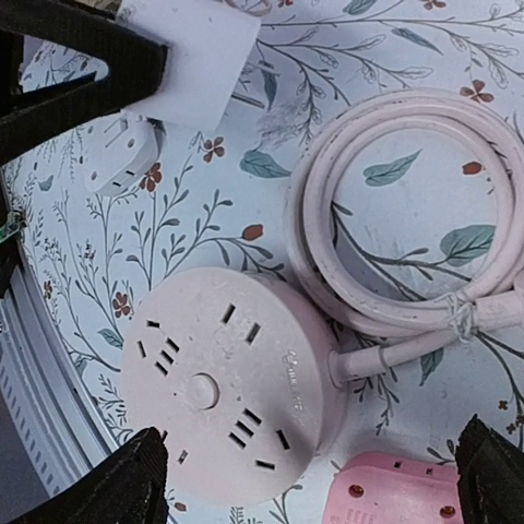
closer to TCP (the socket seen at (229, 393)/the white plug seen at (191, 66)): The socket.
